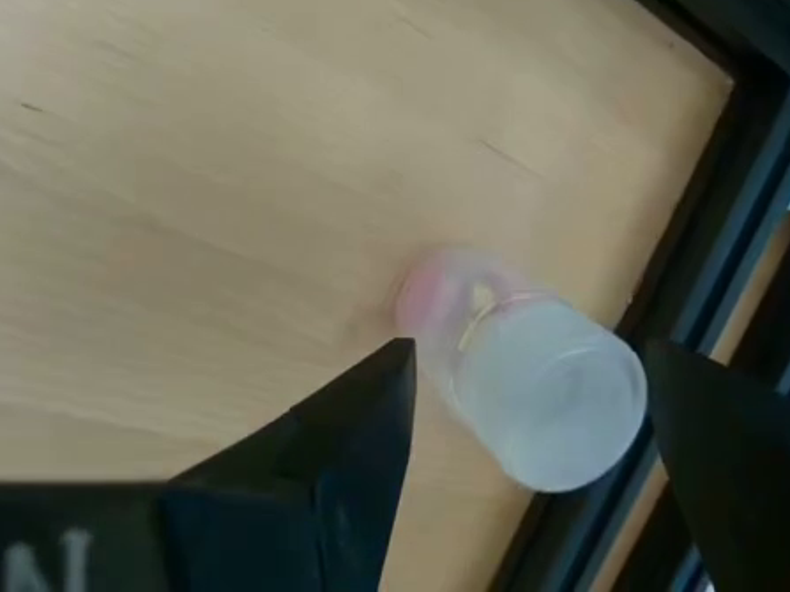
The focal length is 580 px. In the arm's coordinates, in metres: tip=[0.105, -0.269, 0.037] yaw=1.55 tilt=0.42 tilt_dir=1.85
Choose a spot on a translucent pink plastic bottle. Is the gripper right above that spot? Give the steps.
Translucent pink plastic bottle: at (538, 377)
Going straight down, the gripper lands at: (524, 373)
Error right in the image ~ -0.001 m
Error up in the image ~ 0.003 m
Image right, in the arm's axes = (cos(yaw), sin(yaw)) = (cos(1.55), sin(1.55)) = (0.021, 1.000)
Image up, in the arm's axes = (-sin(yaw), cos(yaw)) = (-1.000, 0.021)
Move = error right * image right + error up * image up = -0.001 * (0.021, 1.000) + 0.003 * (-1.000, 0.021) = (-0.003, -0.001) m
Target = tip + move = (0.105, -0.269) + (-0.003, -0.001) = (0.102, -0.270) m
Distance to move = sqrt((-0.003)**2 + (-0.001)**2) = 0.003 m
Lined up (within 0.02 m)? 0.003 < 0.02, so yes
